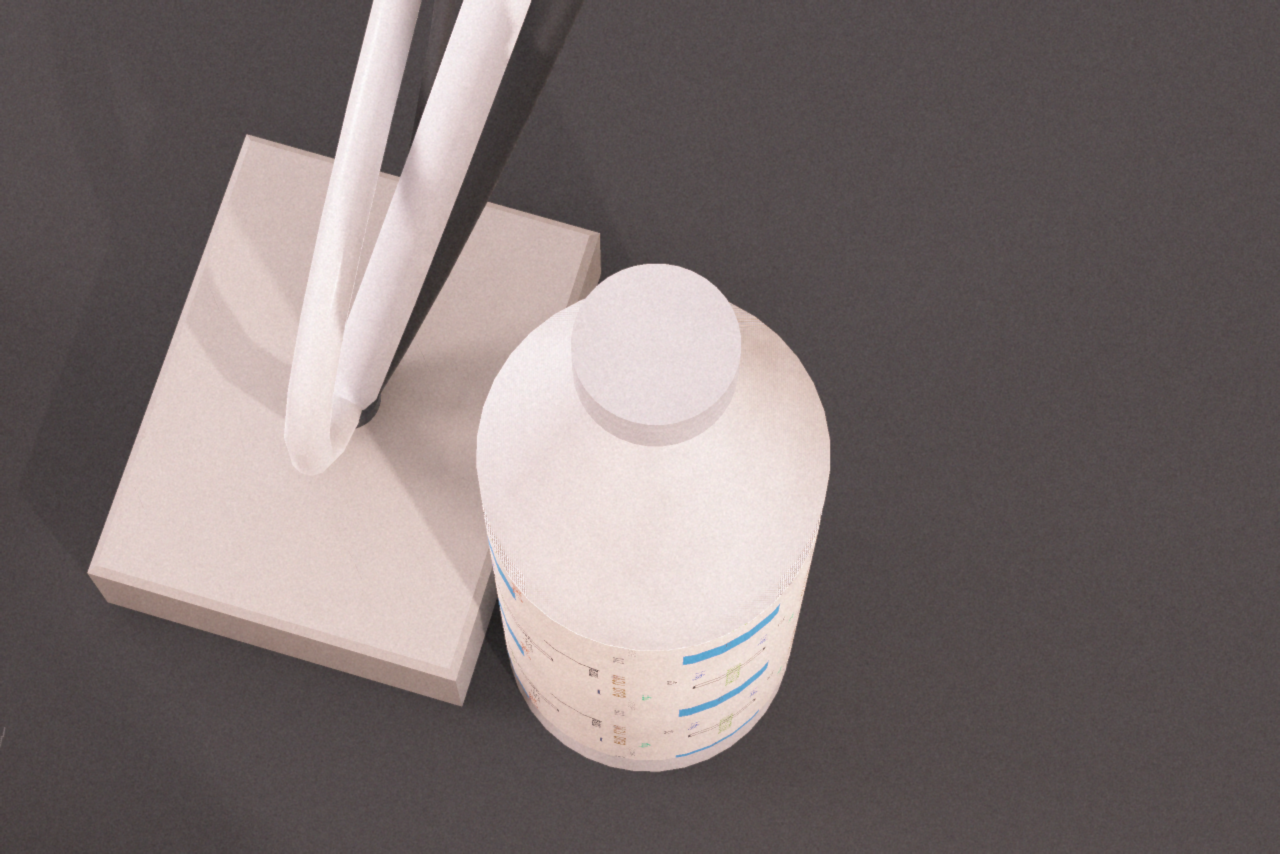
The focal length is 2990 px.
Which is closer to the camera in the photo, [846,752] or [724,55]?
[846,752]

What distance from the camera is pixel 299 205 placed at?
0.734 m

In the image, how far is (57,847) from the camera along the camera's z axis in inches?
28.35

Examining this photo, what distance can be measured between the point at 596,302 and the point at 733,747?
0.740 feet

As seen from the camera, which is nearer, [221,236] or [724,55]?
[221,236]

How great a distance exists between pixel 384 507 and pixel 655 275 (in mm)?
198

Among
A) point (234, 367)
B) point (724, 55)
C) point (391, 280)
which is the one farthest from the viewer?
point (724, 55)

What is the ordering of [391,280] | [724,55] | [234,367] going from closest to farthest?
[391,280] → [234,367] → [724,55]

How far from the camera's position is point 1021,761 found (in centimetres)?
72.7

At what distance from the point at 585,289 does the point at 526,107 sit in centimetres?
8.2

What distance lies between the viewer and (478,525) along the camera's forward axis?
71.0 cm

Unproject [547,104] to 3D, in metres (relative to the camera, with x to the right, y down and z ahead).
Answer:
(-0.024, -0.084, 0.778)

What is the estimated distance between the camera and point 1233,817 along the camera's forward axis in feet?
2.372

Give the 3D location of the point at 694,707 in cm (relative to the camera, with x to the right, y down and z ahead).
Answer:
(1.2, 6.2, 66.0)

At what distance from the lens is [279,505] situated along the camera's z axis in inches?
28.00

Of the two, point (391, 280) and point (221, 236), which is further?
point (221, 236)

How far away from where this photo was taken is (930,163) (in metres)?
0.773

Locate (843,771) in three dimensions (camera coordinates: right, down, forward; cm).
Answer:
(4.9, 8.4, 72.6)

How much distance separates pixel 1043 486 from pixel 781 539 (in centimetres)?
18.6

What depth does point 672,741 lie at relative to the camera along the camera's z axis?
2.270 feet

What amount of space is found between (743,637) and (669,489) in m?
0.071

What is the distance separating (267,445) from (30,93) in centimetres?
13.1

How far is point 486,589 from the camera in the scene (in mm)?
710
